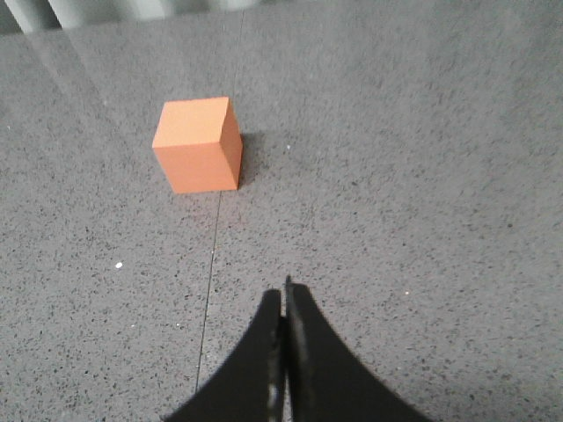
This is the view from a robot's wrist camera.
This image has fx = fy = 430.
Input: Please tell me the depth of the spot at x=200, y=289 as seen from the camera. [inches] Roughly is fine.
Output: 13
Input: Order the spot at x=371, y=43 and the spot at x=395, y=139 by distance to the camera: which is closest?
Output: spot at x=395, y=139
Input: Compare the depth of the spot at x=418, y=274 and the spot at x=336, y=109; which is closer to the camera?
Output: spot at x=418, y=274
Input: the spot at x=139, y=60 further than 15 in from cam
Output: Yes.
